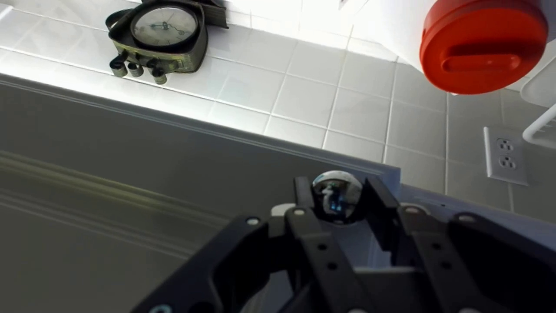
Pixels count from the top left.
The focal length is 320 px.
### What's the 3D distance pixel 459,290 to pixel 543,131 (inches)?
27.5 inches

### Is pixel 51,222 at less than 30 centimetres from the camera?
yep

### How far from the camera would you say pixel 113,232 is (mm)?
182 millimetres

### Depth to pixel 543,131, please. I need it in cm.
60.0 centimetres

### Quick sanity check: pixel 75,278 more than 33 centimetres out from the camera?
nope

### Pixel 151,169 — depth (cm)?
20.0 centimetres

